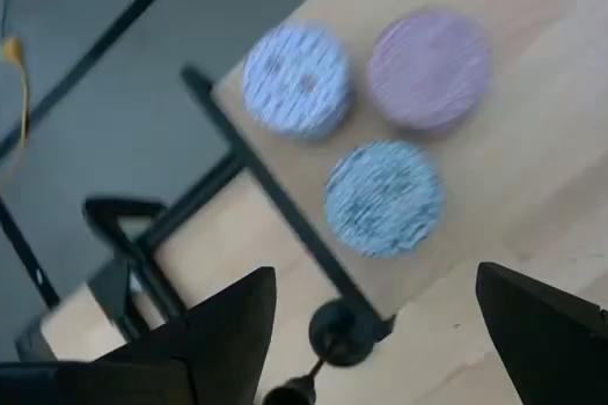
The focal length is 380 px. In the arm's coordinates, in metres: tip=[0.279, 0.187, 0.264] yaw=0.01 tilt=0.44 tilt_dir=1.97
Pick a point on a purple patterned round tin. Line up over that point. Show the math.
Purple patterned round tin: pixel (430, 59)
Where the gripper would land: (389, 258)
Error right in the image: about 0.022 m
Error up in the image: about 0.103 m
Image right, in the arm's axes = (cos(yaw), sin(yaw)) = (cos(0.01), sin(0.01)) = (1.000, 0.010)
Image up, in the arm's axes = (-sin(yaw), cos(yaw)) = (-0.010, 1.000)
Move = error right * image right + error up * image up = 0.022 * (1.000, 0.010) + 0.103 * (-0.010, 1.000) = (0.021, 0.103) m
Target = tip + move = (0.279, 0.187) + (0.021, 0.103) = (0.300, 0.290) m
Length of the move = sqrt(0.021^2 + 0.103^2) = 0.105 m
Lined up before the move (within 0.02 m)? 0.105 >= 0.02, so no
